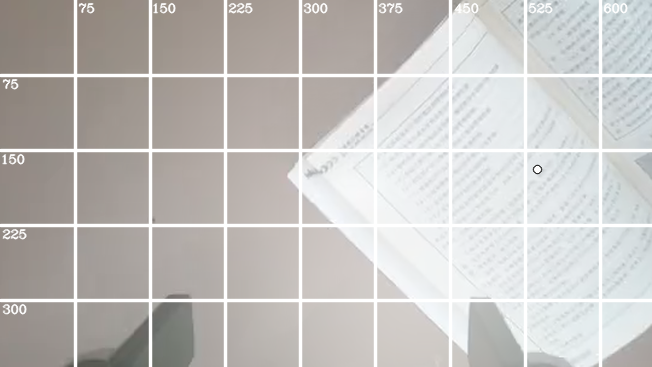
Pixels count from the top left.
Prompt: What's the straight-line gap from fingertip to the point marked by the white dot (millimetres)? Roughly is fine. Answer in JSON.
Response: {"value_mm": 185}

